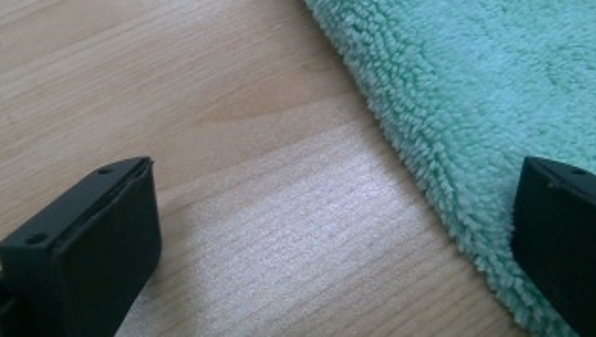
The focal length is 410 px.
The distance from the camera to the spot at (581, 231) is 0.069 meters.
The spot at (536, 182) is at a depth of 0.081 meters.
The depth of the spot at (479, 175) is 0.092 meters.
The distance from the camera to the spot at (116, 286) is 0.074 meters.
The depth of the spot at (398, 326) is 0.093 meters.
